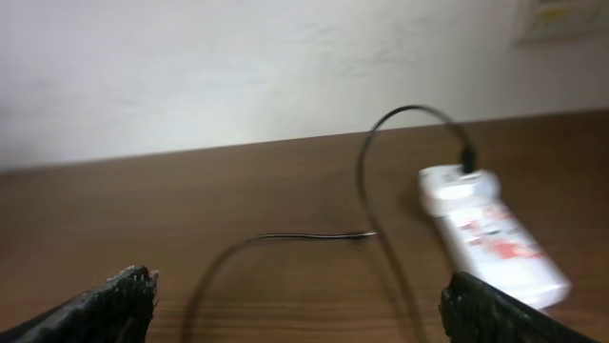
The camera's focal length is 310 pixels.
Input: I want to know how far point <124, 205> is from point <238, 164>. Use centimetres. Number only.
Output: 19.7
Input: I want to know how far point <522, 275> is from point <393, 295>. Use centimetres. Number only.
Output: 10.7
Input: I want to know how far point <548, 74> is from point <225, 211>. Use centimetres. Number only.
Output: 60.9
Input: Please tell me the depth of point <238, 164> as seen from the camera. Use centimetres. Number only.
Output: 56.7
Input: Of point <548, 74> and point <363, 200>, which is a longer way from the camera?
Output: point <548, 74>
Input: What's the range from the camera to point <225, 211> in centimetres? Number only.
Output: 44.0
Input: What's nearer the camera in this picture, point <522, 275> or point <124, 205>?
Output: point <522, 275>
